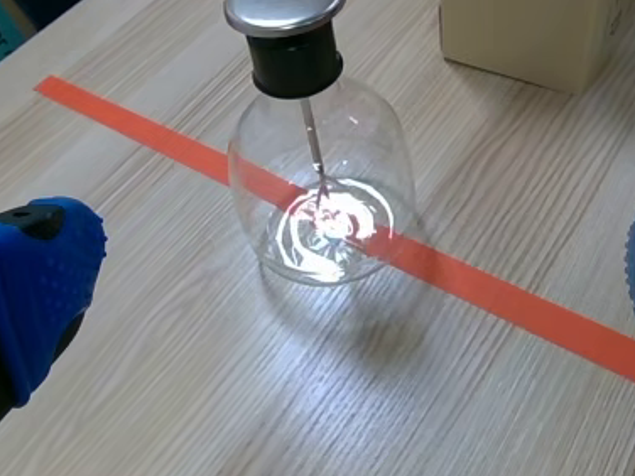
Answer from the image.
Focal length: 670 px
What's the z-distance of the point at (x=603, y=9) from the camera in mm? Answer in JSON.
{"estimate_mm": 367}
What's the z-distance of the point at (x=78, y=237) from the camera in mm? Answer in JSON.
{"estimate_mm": 103}
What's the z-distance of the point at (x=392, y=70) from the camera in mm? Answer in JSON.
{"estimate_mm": 453}
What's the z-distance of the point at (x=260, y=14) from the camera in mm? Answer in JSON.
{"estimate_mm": 255}
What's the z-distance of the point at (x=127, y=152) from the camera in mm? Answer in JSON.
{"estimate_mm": 451}
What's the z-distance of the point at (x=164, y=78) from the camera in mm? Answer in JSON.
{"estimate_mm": 493}
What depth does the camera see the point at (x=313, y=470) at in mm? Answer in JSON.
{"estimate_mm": 303}
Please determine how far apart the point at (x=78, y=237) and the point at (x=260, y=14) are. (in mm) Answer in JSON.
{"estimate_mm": 175}
